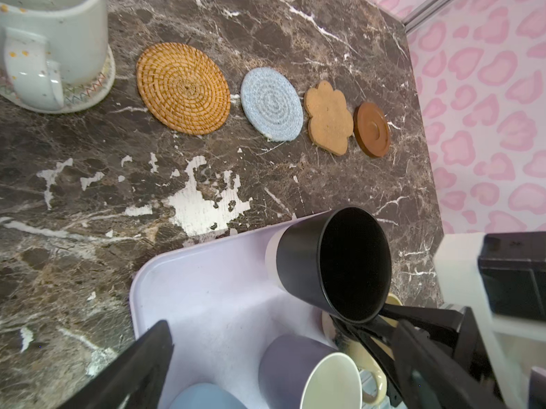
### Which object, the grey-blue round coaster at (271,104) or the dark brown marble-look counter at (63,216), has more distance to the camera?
I'd go with the grey-blue round coaster.

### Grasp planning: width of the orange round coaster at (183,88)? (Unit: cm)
I'd put it at 10.4 cm.

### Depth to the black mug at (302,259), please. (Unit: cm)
Looks like 19.2 cm.

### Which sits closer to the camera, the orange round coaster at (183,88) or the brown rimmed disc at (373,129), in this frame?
That's the orange round coaster.

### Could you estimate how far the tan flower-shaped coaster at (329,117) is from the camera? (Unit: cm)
Depth: 41.0 cm.

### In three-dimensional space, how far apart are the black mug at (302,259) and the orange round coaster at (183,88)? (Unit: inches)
Looks like 9.1 in.

